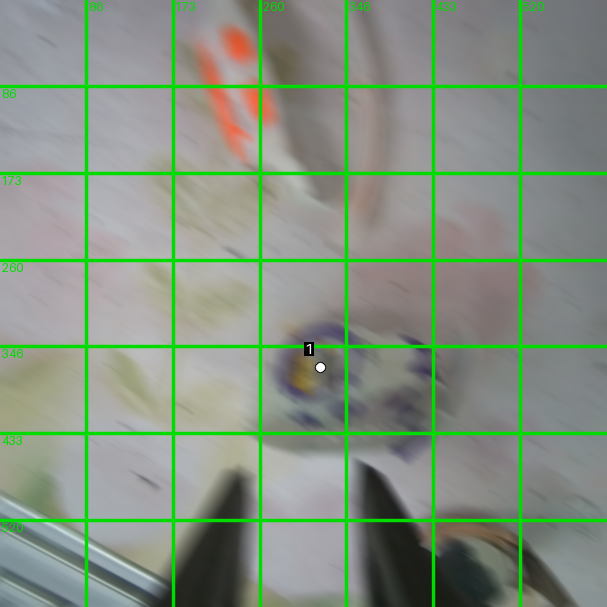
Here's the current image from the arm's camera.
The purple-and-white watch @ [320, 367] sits 0.032 meters from the gripper's fingertips.
